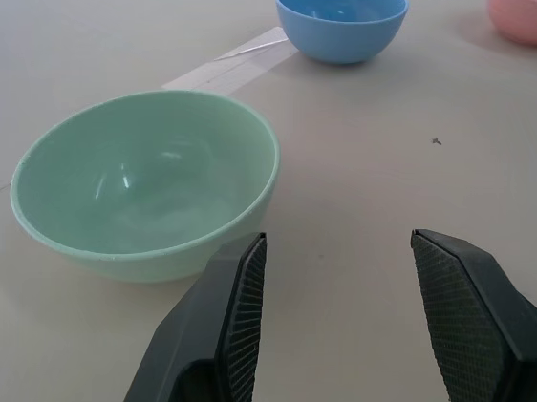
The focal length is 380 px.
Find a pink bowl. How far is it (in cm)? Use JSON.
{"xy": [533, 12], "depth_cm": 40.1}
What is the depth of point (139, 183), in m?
0.26
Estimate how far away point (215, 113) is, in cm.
25.5
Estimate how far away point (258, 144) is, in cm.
23.4
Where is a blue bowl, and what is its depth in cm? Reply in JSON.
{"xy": [342, 12], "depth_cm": 43.3}
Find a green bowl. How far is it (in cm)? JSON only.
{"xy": [137, 187], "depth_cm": 25.6}
